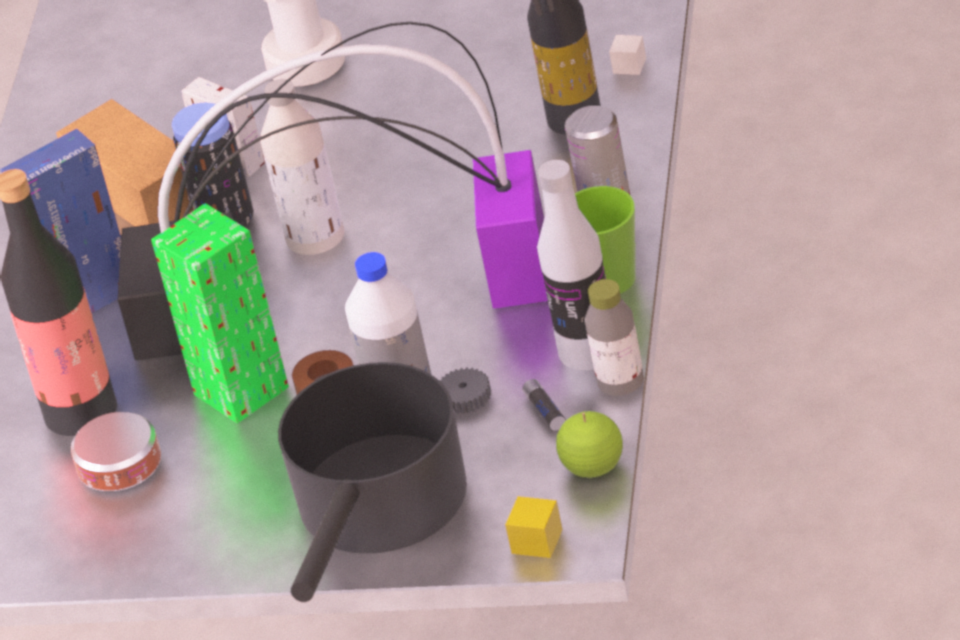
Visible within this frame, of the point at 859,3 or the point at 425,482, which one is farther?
the point at 859,3

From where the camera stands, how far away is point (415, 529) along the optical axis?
3889 millimetres

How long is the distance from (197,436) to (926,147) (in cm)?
154.0

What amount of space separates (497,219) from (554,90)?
276 mm

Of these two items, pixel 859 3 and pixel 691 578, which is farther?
pixel 859 3

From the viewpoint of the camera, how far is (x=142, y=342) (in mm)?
4156

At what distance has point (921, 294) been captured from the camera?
200.18 inches

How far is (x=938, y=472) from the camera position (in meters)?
4.84

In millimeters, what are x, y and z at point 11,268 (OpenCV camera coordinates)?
(-455, -50, 3982)

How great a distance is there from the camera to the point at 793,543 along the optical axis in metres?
4.79

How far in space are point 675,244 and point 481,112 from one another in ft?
3.93

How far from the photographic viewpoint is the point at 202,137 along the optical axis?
4044 millimetres

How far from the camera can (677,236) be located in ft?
17.21

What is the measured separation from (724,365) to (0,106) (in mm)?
1221

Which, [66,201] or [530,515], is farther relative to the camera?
[66,201]

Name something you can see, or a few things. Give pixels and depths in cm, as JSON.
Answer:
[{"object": "bottle", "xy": [384, 317], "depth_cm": 396.4}, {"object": "pot", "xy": [370, 462], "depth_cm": 399.2}]

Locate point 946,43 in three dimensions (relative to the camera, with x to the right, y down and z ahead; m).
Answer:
(0.621, -0.368, 5.462)

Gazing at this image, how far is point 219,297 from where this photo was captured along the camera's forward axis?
398.2 centimetres
